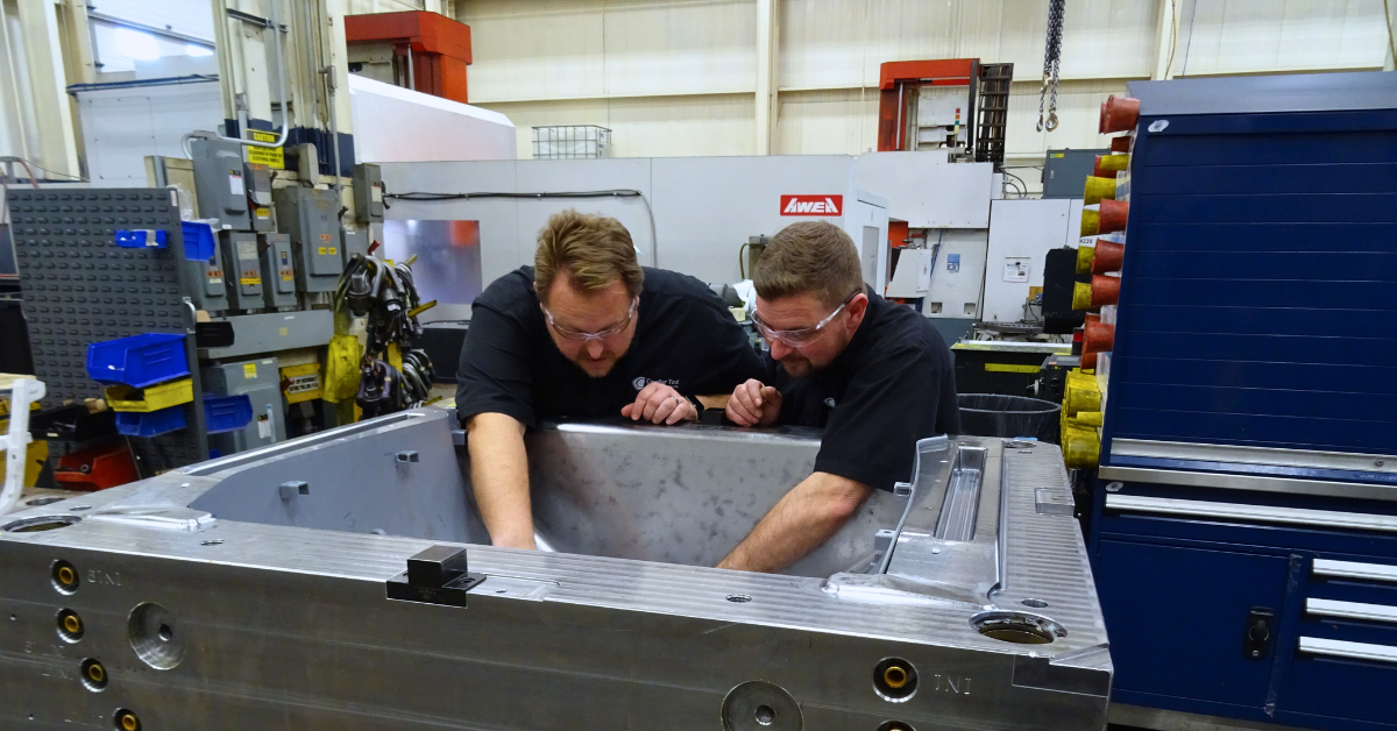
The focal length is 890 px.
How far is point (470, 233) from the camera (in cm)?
528.2
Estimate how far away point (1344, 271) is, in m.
1.957
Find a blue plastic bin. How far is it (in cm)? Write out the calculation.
Pixel: (139, 360)
Opposite edges: (89, 363), (183, 355)
Apparent size = √((183 − 89)² + (363 − 355)²) = 94 px
True size ≈ 33.3 cm
Distance from the camera = focal length × true size / apparent size = 890 × 33.3 / 94 = 315.3 cm
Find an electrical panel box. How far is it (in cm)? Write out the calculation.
Pixel: (312, 235)
Opposite edges: (299, 186), (326, 291)
Apparent size = √((326 − 299)² + (291 − 186)²) = 108 px
True size ≈ 49.0 cm
Distance from the camera = focal length × true size / apparent size = 890 × 49.0 / 108 = 403.8 cm
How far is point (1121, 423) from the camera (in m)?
2.122
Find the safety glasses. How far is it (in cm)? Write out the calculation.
Pixel: (802, 332)
Opposite edges: (761, 335), (860, 290)
Apparent size = √((860 − 761)² + (335 − 290)²) = 109 px
True size ≈ 20.9 cm
Distance from the camera = focal length × true size / apparent size = 890 × 20.9 / 109 = 170.7 cm
